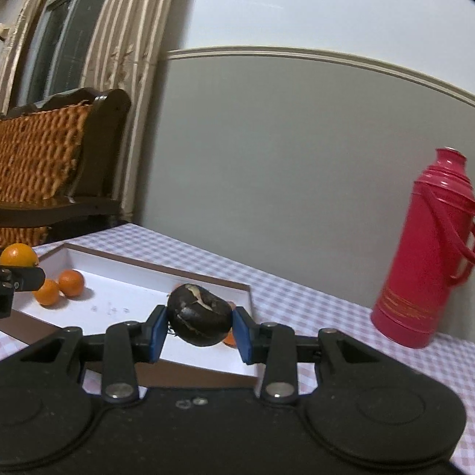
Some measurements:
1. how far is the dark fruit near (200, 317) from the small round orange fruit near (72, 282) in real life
292mm
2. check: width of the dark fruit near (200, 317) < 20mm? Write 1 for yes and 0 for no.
0
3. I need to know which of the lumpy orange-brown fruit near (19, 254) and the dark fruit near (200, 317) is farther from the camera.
the lumpy orange-brown fruit
